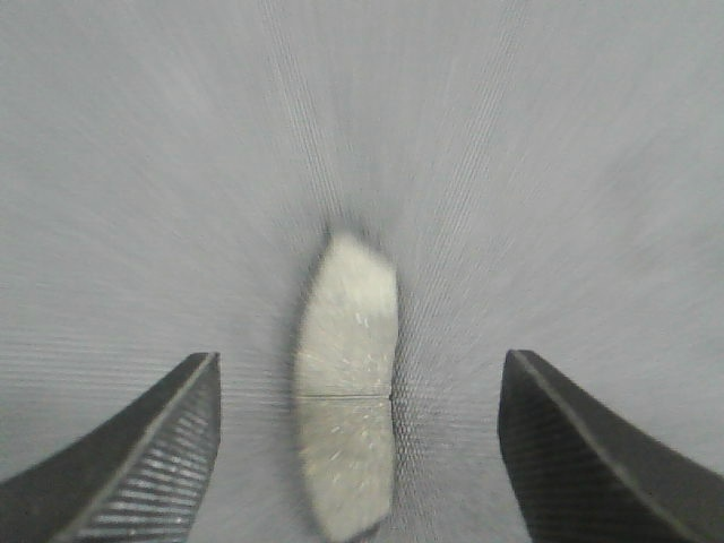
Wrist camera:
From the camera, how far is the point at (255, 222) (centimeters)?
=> 20.4
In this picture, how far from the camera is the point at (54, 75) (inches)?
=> 7.8
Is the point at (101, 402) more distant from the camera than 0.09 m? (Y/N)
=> Y
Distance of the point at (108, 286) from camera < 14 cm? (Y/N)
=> N
